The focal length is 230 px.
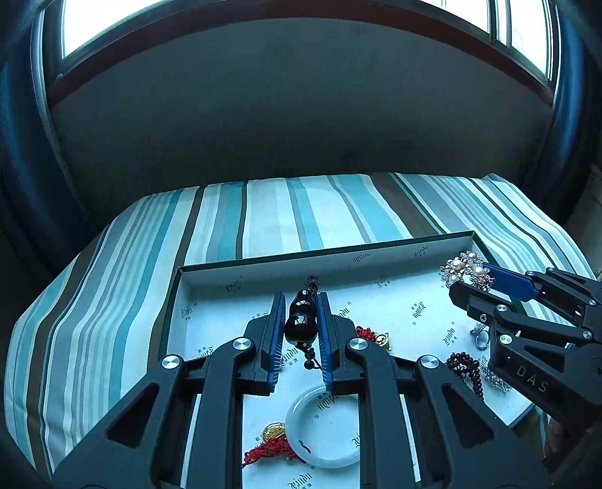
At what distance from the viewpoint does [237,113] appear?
1.609 feet

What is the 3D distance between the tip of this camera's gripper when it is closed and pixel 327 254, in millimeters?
89

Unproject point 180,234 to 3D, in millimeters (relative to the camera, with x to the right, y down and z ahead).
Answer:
(-180, -14, 311)

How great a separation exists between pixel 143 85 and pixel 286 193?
19.28 inches

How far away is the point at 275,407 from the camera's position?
14.3cm

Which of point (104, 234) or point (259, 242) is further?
point (104, 234)

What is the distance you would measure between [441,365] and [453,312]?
16.9 centimetres

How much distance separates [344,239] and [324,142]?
41.0cm

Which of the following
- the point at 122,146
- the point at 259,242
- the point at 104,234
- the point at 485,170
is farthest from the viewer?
the point at 485,170

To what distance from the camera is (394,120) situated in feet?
1.792

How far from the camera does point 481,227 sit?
0.302 m

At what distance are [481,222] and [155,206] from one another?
0.591 metres

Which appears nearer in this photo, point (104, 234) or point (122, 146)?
point (104, 234)

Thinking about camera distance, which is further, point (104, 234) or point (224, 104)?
point (224, 104)

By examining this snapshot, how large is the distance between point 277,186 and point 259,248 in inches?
5.61

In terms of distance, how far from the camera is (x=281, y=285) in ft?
0.724

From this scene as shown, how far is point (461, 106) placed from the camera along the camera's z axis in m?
0.508

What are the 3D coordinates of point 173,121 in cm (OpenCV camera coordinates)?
(-32.7, -31.1, 46.5)

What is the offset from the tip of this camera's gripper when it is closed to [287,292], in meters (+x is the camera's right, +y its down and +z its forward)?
(-0.013, 0.012, 0.088)

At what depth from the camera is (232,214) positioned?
329mm

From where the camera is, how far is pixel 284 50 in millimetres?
394

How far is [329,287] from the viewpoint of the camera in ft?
0.723

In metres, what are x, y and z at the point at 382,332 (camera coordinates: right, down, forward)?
(0.072, 0.079, 0.185)

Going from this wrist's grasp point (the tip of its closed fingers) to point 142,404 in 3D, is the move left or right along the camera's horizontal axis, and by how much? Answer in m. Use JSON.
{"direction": "left", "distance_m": 0.048}

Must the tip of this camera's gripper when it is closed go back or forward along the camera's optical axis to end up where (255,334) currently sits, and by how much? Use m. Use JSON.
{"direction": "back", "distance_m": 0.044}

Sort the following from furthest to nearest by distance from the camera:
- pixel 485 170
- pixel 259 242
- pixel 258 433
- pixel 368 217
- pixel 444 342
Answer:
1. pixel 485 170
2. pixel 368 217
3. pixel 259 242
4. pixel 444 342
5. pixel 258 433

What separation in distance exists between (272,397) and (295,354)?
1.64 inches
